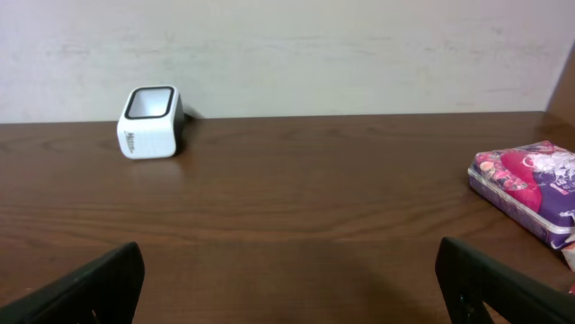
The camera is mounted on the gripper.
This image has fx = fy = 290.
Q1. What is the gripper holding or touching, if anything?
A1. Nothing visible

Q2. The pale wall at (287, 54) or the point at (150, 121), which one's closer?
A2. The point at (150, 121).

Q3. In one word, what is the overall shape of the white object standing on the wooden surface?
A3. Cube

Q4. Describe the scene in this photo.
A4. A brown wooden surface stretches back to a pale wall. A small white object with a dark top panel stands near the wall on the left, and a pink and purple package lies at the right edge. Two dark gripper fingers show in the lower corners.

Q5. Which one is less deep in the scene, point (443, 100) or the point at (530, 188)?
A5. The point at (530, 188).

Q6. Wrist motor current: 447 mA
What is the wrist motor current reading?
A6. The wrist motor current is 447 mA.

